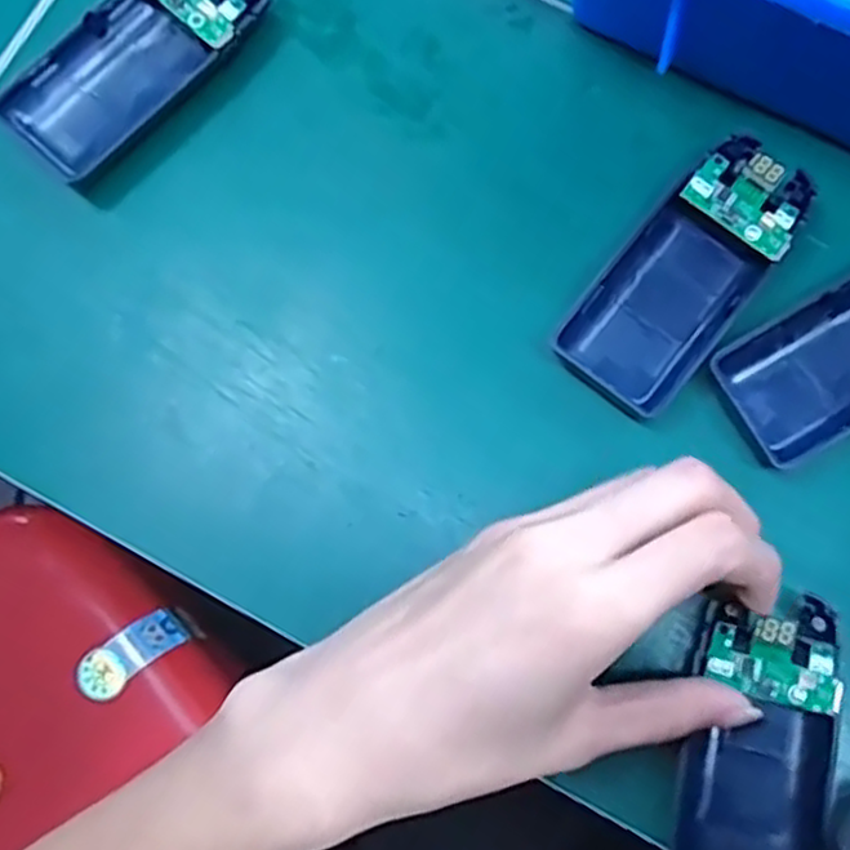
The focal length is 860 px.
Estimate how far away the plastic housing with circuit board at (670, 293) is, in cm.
29.4
